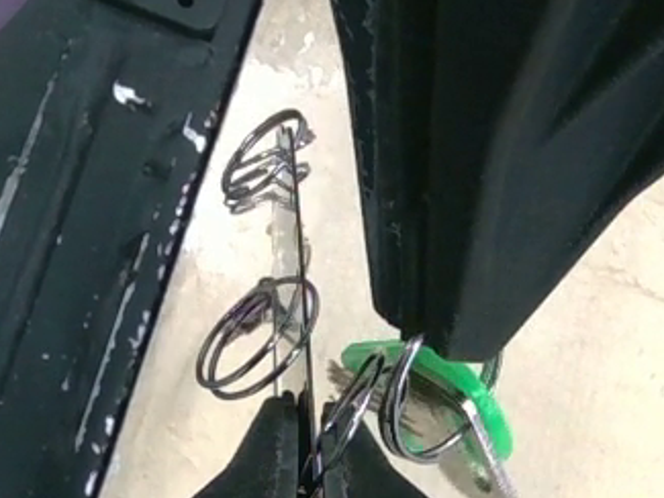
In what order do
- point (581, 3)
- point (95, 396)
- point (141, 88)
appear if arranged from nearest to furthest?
1. point (581, 3)
2. point (95, 396)
3. point (141, 88)

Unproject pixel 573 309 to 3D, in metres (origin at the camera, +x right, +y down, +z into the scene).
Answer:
(0.102, 0.025, 0.378)

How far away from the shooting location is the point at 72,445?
308 mm

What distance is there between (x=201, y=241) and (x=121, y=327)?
4.4 centimetres

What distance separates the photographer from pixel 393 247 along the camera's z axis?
0.105 meters

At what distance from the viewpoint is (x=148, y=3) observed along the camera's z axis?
33.3 cm

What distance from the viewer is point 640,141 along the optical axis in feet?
0.344

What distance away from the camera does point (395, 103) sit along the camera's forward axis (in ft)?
0.296

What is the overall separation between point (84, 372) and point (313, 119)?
132 millimetres

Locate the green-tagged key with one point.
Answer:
(446, 378)

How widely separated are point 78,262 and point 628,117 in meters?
0.252

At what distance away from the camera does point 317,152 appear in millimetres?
355

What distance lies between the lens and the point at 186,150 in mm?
336

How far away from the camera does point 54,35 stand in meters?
0.325

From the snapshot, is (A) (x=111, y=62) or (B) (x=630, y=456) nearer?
(A) (x=111, y=62)

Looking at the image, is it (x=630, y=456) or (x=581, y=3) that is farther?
(x=630, y=456)

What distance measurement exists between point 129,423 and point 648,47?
267mm

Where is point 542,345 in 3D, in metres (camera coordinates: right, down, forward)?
(0.087, 0.040, 0.371)
